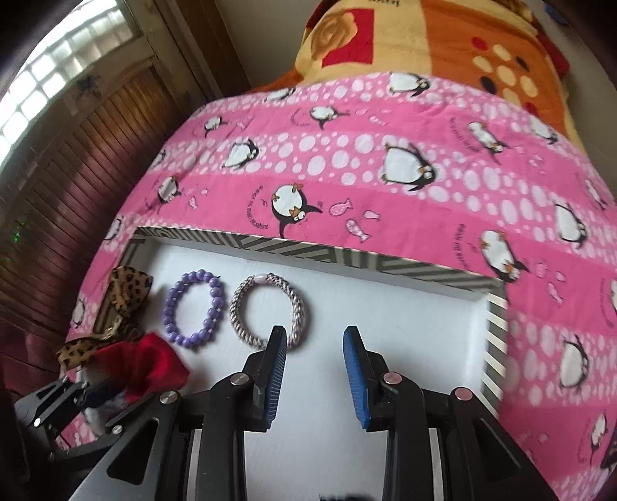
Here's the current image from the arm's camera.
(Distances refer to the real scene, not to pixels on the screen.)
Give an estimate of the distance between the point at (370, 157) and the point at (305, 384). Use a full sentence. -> The distance separating the point at (370, 157) and the point at (305, 384) is roughly 8.0 inches.
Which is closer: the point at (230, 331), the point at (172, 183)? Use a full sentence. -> Of the point at (230, 331) and the point at (172, 183), the lower depth value goes to the point at (230, 331).
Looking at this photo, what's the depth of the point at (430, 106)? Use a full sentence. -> The point at (430, 106) appears at a camera distance of 7.7 inches.
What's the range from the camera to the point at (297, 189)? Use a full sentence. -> From where the picture was taken, the point at (297, 189) is about 8.5 inches away.
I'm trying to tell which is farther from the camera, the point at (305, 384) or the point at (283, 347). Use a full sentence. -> Of the point at (305, 384) and the point at (283, 347), the one sitting further away is the point at (305, 384).
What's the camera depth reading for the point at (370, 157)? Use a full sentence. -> From the viewpoint of this photo, the point at (370, 157) is 8.1 inches away.
